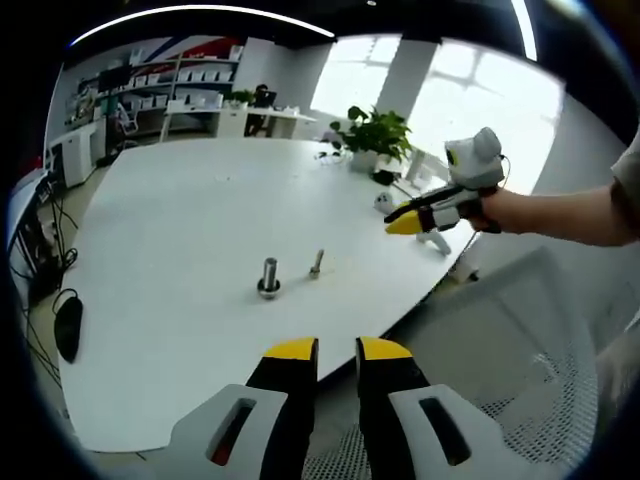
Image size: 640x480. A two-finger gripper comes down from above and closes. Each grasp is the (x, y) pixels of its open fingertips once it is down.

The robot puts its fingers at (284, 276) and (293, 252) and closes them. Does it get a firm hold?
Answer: No

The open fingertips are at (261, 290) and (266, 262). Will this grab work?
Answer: Yes

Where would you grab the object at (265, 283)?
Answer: [[252, 279], [286, 281]]

